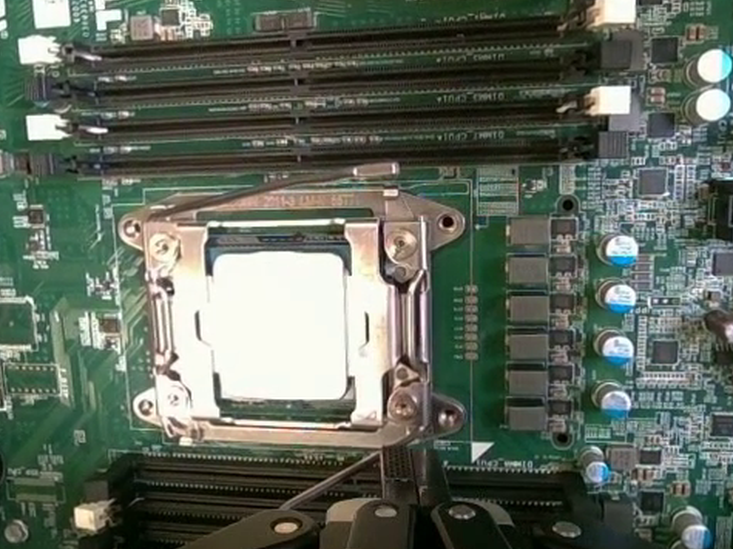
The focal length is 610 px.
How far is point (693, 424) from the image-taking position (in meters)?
0.167

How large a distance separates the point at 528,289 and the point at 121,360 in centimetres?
12.6

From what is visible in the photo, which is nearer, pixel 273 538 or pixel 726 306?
pixel 273 538

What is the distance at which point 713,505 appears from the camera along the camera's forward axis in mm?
169

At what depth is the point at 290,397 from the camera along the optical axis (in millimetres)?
174

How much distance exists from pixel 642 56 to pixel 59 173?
0.156 metres

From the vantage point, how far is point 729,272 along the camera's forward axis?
159mm

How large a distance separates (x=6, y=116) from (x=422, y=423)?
155 mm

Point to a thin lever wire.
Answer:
(335,481)

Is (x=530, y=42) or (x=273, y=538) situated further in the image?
(x=530, y=42)

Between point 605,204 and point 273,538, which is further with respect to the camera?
point 605,204

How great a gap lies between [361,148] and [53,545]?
0.169 metres

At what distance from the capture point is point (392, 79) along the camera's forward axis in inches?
6.40

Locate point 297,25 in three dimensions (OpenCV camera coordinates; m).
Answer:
(-0.019, -0.068, 0.167)

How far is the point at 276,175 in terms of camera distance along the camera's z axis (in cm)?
17.2

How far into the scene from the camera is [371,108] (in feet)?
0.542

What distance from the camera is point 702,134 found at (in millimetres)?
156

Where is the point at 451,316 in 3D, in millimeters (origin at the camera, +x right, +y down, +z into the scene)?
(24, 12, 172)
